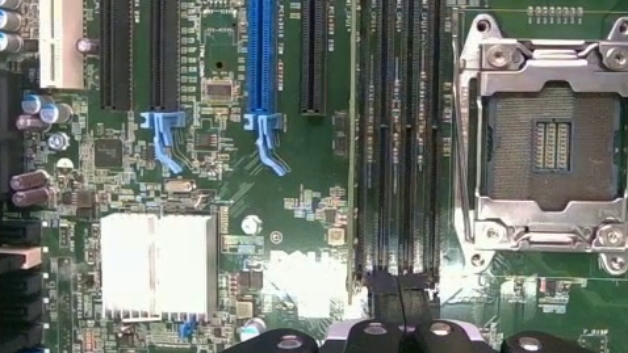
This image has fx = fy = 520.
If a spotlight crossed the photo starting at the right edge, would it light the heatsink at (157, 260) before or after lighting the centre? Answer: after
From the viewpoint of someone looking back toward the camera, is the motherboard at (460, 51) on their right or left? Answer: left
